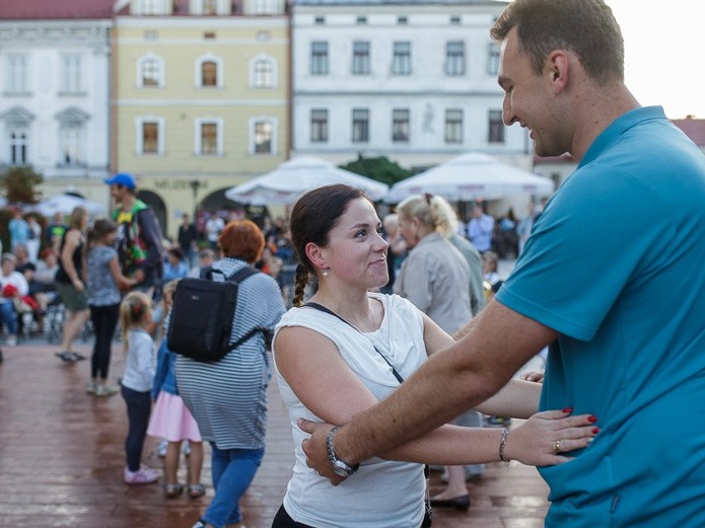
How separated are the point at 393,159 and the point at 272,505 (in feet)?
118

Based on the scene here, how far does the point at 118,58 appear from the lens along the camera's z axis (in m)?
40.8

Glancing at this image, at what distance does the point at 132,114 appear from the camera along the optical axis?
4098cm

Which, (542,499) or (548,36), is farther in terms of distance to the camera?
(542,499)

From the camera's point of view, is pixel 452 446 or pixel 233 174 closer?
pixel 452 446

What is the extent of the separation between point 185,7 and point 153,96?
4.95m

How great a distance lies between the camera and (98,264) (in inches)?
335

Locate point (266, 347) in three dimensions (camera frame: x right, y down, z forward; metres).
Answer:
(-0.47, 0.45, 4.72)

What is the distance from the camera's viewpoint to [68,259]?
9.72 m

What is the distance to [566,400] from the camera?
5.37 feet

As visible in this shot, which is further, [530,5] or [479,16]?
[479,16]

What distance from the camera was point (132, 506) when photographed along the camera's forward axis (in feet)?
17.2

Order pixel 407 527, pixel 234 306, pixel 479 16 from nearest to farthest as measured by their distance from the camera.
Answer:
pixel 407 527 → pixel 234 306 → pixel 479 16

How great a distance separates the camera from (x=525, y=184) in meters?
17.4

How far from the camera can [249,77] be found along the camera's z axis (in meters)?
40.8

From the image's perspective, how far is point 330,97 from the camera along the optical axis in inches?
1597

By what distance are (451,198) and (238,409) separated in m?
16.0

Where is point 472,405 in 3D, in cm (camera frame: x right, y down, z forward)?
(23, 27, 167)

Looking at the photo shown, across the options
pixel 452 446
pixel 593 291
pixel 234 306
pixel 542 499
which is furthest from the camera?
pixel 542 499

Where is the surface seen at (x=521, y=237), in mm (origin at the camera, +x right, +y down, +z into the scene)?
(5375, -837, 27676)

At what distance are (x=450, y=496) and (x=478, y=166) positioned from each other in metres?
13.6

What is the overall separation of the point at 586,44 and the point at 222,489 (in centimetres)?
335

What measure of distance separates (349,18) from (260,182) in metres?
23.9
